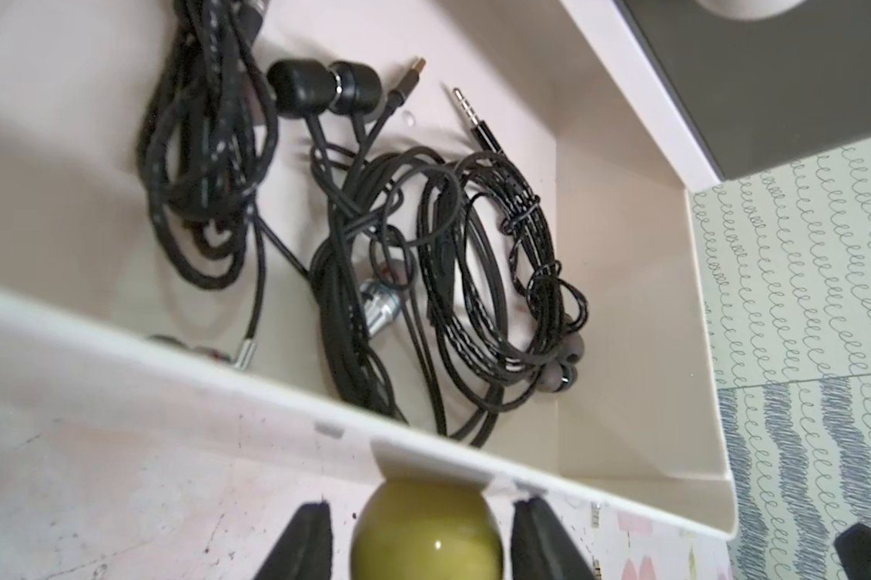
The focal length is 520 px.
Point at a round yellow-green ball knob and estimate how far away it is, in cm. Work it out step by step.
Pixel: (424, 548)
Edge pixels: (350, 570), (502, 570)
Size in the image = 502 - 350 = 152 px
Real size ≈ 2.6 cm
Distance = focal length * real size / size in the image = 520 * 2.6 / 152 = 8.9 cm
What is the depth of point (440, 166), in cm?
15.3
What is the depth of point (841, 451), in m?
0.56
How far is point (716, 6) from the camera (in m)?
0.10
